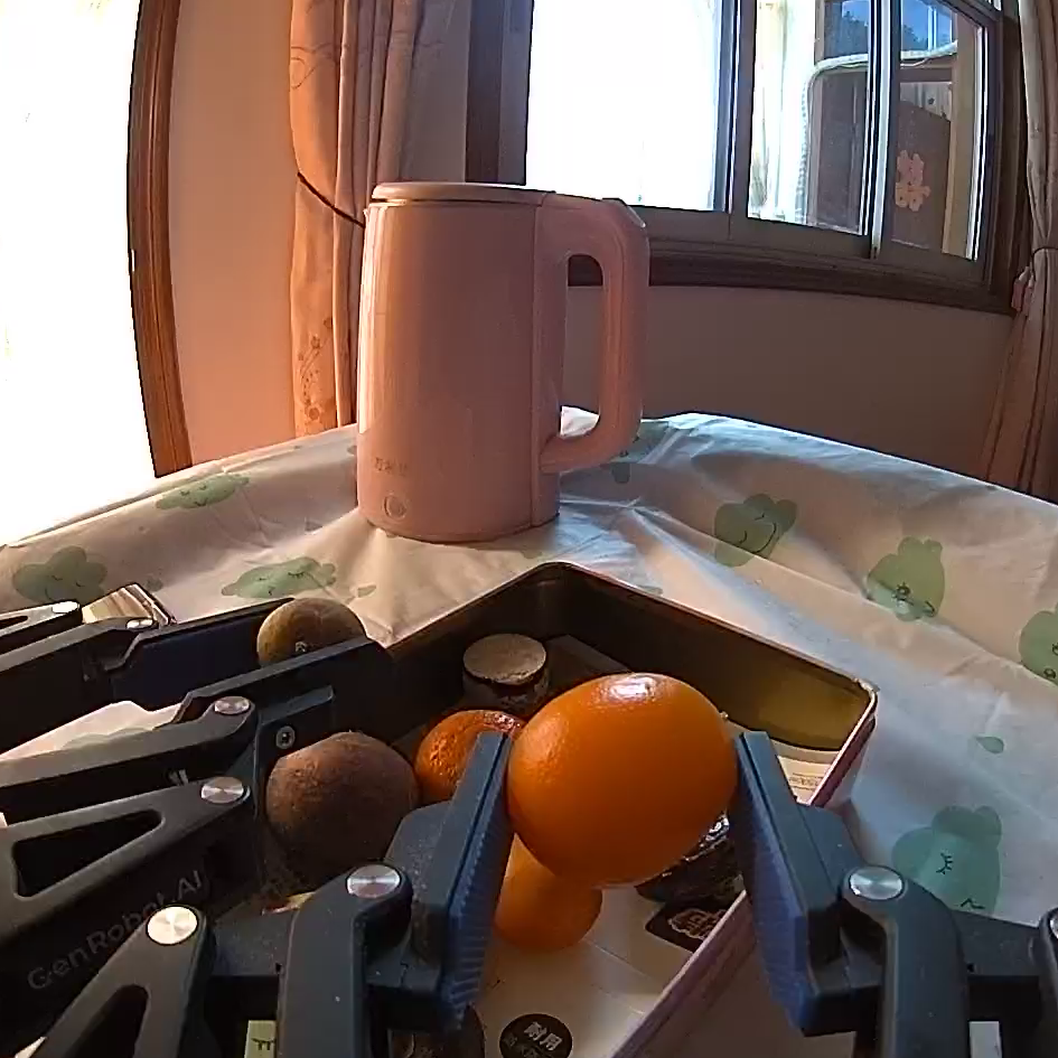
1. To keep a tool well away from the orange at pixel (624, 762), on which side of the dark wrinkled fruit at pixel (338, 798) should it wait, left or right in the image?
Left.
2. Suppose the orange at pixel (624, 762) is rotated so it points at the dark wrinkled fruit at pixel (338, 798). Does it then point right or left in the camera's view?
Left.
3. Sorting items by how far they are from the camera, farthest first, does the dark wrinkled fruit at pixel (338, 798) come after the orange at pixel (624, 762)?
No.
